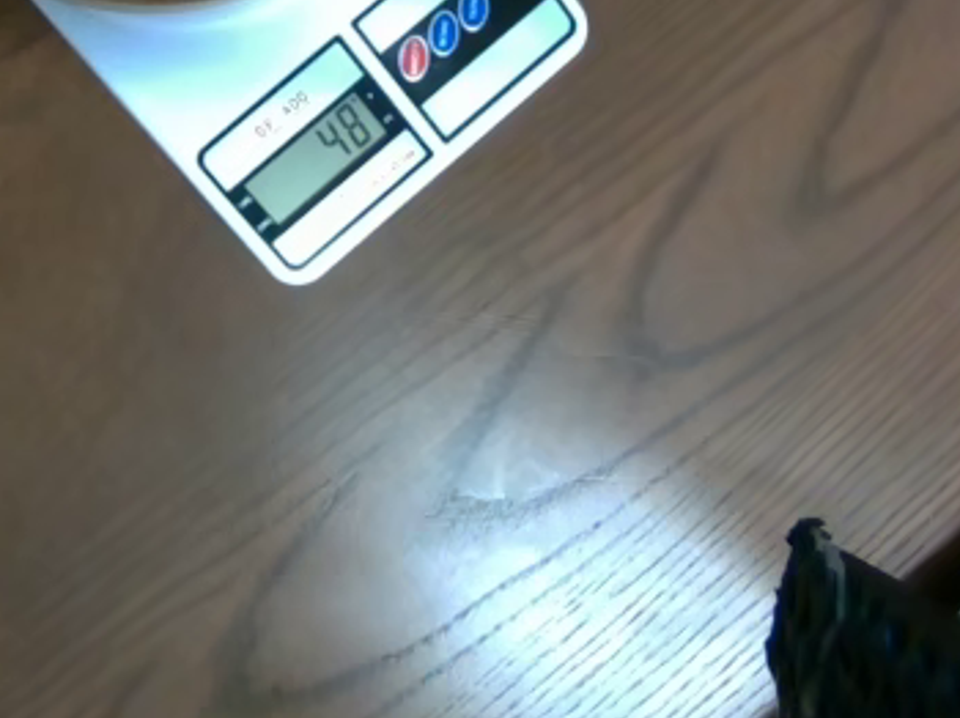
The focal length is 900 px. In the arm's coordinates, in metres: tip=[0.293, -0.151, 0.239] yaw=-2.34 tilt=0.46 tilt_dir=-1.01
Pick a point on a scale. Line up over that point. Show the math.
Scale: pixel (503, 56)
Where the gripper would land: (288, 363)
Offset right in the picture ≈ 0.078 m
Offset up in the picture ≈ 0.114 m
Picture right, in the arm's axes = (cos(yaw), sin(yaw)) = (cos(-2.34), sin(-2.34)) = (-0.696, -0.718)
Picture up, in the arm's axes = (-sin(yaw), cos(yaw)) = (0.718, -0.696)
Move = offset right * picture right + offset up * picture up = 0.078 * (-0.696, -0.718) + 0.114 * (0.718, -0.696) = (0.028, -0.135) m
New position = tip + move = (0.293, -0.151) + (0.028, -0.135) = (0.321, -0.286) m
Distance to move = sqrt(0.028^2 + (-0.135)^2) = 0.138 m
Already lined up (within 0.02 m)? 0.138 >= 0.02, so no
